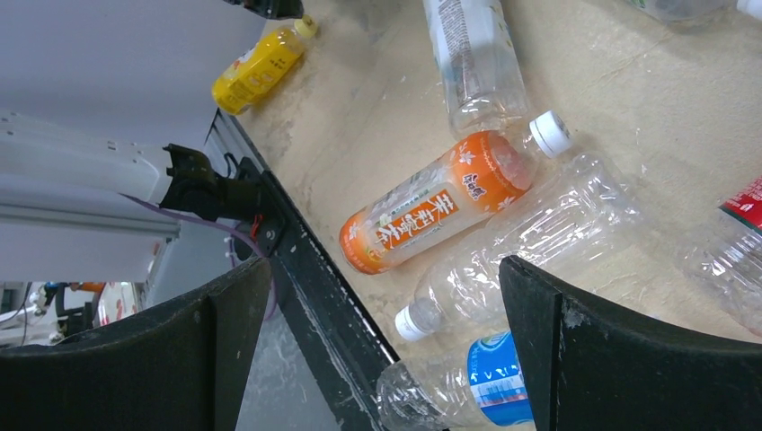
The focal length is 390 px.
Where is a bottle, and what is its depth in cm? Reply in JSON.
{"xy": [477, 179], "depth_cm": 27.9}
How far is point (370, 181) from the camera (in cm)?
45.1
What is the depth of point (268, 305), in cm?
55.6
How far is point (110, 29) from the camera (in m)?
0.62
